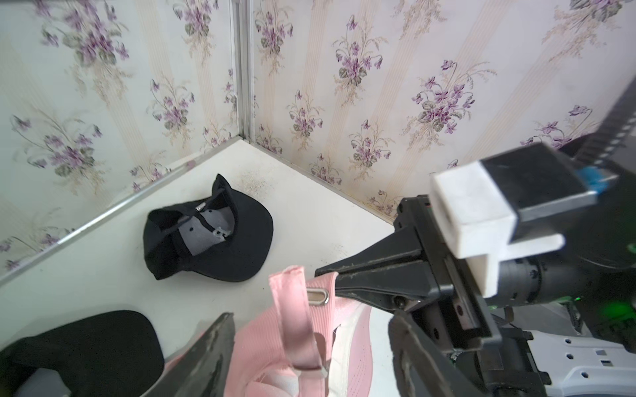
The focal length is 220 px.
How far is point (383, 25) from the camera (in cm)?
46.4
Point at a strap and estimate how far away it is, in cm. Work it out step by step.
Position in the image: (288, 286)
Opposite edges: (281, 337), (313, 330)
Apparent size = sqrt((313 - 281)^2 + (337 - 330)^2) = 33 px
True size: about 1.7 cm
Depth = focal length * true size / apparent size = 220 * 1.7 / 33 = 11.3 cm
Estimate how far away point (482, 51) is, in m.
0.414
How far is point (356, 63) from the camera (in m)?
0.526
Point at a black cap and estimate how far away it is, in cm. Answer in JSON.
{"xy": [230, 261], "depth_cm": 44.6}
